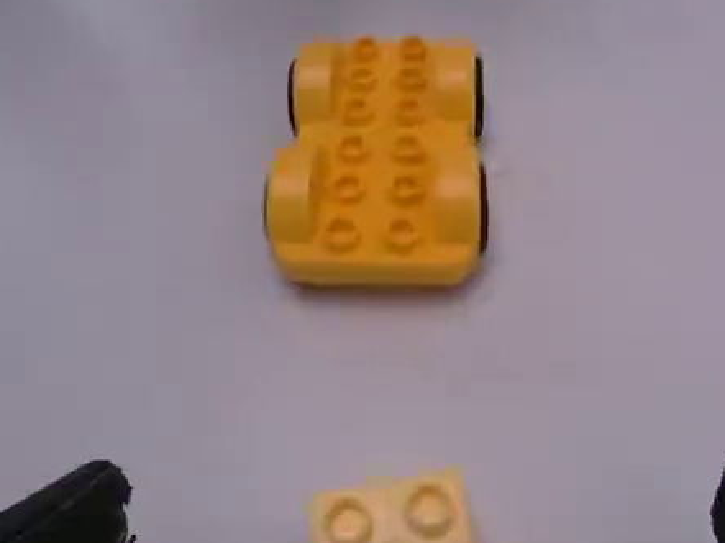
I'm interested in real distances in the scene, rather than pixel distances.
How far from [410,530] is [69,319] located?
0.116 metres

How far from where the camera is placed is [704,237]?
0.184 metres

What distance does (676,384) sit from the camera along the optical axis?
15.8 cm

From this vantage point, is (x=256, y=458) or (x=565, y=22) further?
(x=565, y=22)

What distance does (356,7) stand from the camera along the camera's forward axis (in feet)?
0.882

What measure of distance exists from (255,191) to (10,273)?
0.076 metres

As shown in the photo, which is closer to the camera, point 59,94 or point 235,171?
point 235,171

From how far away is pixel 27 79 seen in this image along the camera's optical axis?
257 mm

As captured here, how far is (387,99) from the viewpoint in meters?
0.200

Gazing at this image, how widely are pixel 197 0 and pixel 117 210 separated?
0.120 metres

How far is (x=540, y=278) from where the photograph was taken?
0.594 feet

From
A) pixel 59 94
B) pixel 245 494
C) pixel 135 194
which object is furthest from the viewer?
pixel 59 94

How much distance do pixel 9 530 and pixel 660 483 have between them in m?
0.130

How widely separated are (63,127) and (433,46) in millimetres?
135

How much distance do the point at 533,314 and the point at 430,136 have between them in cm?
6.0

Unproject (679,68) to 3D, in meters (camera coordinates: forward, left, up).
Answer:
(0.230, -0.119, 0.077)

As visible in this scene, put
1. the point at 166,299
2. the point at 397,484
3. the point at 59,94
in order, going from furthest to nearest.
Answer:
the point at 59,94 → the point at 166,299 → the point at 397,484

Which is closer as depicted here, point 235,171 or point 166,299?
point 166,299

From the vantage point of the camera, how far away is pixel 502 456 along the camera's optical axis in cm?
15.2

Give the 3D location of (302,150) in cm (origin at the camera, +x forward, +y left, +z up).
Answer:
(17.9, 1.6, 3.4)

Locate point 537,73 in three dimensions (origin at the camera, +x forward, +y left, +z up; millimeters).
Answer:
(234, -65, 74)

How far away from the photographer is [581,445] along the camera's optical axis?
0.152 meters

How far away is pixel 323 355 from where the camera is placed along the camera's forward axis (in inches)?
6.82
